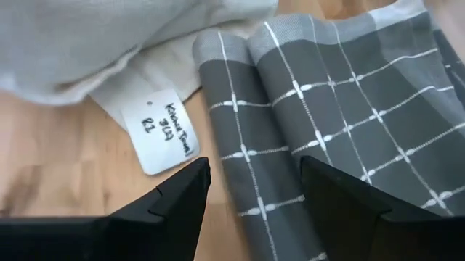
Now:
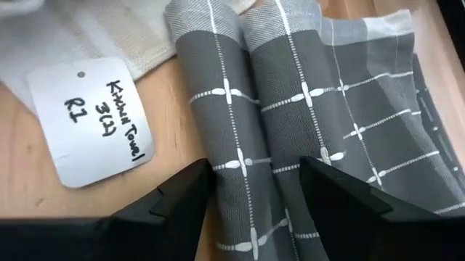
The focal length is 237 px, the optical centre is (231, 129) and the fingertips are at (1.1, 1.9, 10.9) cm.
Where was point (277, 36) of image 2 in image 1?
[269, 50]
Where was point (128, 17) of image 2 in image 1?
[176, 59]
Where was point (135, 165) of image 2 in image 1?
[188, 159]
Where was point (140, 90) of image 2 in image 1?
[187, 107]
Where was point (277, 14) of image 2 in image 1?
[267, 33]
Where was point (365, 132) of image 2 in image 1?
[386, 115]
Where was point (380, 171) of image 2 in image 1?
[407, 150]
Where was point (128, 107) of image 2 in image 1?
[180, 120]
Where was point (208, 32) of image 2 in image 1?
[219, 60]
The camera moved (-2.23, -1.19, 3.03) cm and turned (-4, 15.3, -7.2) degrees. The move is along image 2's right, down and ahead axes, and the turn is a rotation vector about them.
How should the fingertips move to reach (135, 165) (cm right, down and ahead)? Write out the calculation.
Match in image 1: (188, 159)
Lens distortion: small
With the camera's turn undone = (188, 159) rotated by (4, -15.3, 7.2) degrees = (115, 134)
Disparity in y = 134 − 165 = -31 px
Pixels from centre = 134 − 129 = 5 px
Depth = (focal length × move down − pixels from centre × move ahead) ÷ disparity = (237 × (-1.19) − 5 × 3.03) ÷ (-31) = (-282.03 − 15.15) ÷ (-31) = -297.18 ÷ (-31) = 9.6 cm
Right of the camera = (x − centre x) × depth ÷ focal length = (135 − 231) × 9.6 ÷ 237 = -3.9 cm
Down from the camera = (y − centre y) × depth ÷ focal length = (165 − 129) × 9.6 ÷ 237 = 1.5 cm
From the fingertips = (right, down, depth) − fingertips = (-3.9, 1.5, 9.6) − (1.1, 1.9, 10.9) = (-5.0, -0.4, -1.3) cm
Between the fingers? maybe
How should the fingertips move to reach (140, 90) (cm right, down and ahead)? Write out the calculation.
Match in image 1: (187, 107)
Lens distortion: small
With the camera's turn undone = (187, 107) rotated by (4, -15.3, 7.2) degrees = (120, 77)
Disparity in x = 120 − 140 = -20 px
Pixels from centre = 120 − 231 = -111 px
Depth = (focal length × move right − pixels from centre × move ahead) ÷ disparity = (237 × (-2.23) − (-111) × 3.03) ÷ (-20) = (-528.51 − (-336.33)) ÷ (-20) = -192.18 ÷ (-20) = 9.6 cm
Right of the camera = (x − centre x) × depth ÷ focal length = (140 − 231) × 9.6 ÷ 237 = -3.7 cm
Down from the camera = (y − centre y) × depth ÷ focal length = (90 − 129) × 9.6 ÷ 237 = -1.6 cm
From the fingertips = (right, down, depth) − fingertips = (-3.7, -1.6, 9.6) − (1.1, 1.9, 10.9) = (-4.8, -3.5, -1.3) cm
Between the fingers? no
